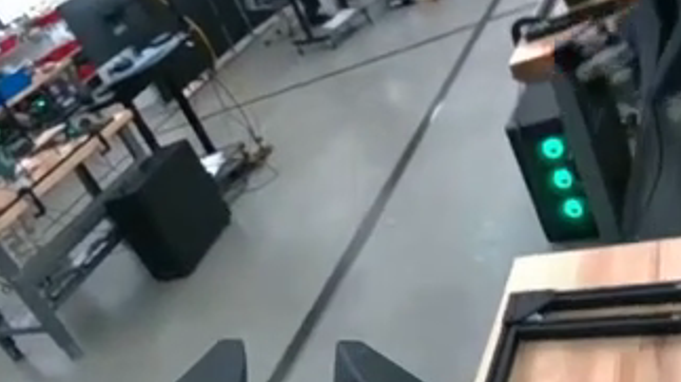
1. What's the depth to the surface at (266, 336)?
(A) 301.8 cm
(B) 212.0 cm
A
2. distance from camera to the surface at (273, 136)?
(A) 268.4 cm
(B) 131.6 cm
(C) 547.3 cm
C
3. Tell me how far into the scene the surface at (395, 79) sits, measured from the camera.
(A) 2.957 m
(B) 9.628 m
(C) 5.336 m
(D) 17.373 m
C
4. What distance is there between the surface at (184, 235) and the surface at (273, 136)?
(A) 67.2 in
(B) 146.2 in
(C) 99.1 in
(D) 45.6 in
A
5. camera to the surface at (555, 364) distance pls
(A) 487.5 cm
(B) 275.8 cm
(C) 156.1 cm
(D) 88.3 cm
D
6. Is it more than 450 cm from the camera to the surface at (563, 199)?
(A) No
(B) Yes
A
